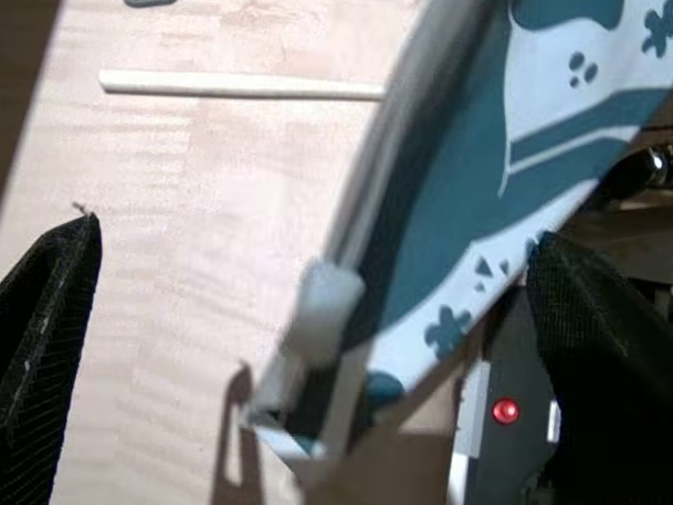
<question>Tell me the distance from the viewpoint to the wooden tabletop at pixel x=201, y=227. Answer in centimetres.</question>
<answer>Somewhere near 30.4 centimetres.</answer>
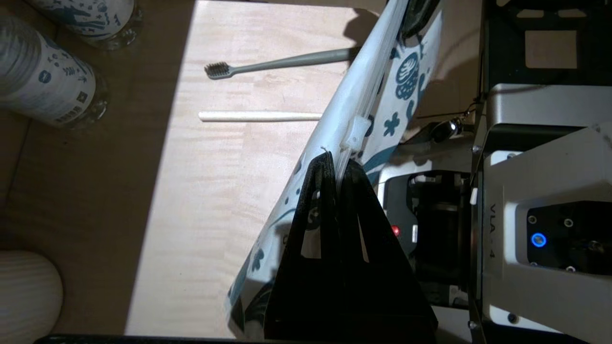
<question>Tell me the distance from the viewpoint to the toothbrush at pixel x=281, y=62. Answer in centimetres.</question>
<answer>Somewhere near 30.5 centimetres.</answer>
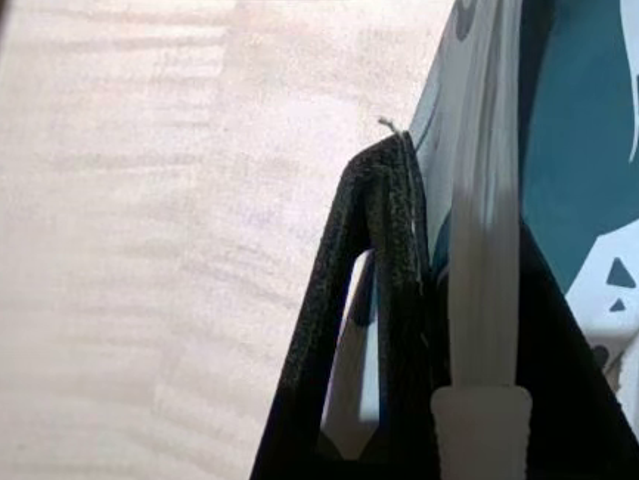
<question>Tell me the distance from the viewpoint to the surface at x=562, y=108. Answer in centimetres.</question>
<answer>Somewhere near 12.9 centimetres.</answer>
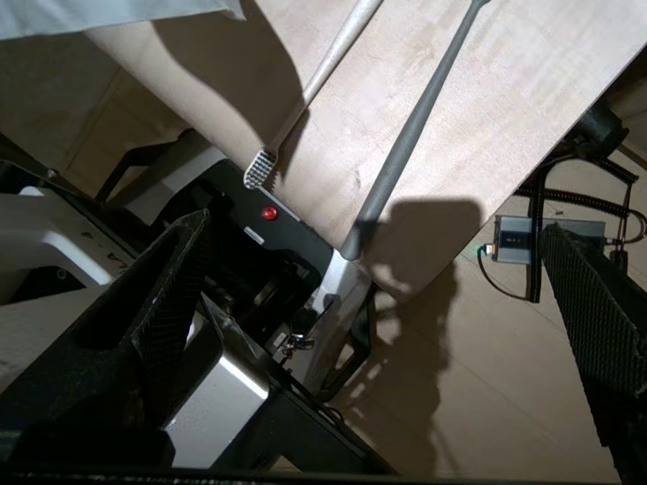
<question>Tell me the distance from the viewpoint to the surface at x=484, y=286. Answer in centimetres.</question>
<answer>Somewhere near 94.7 centimetres.</answer>
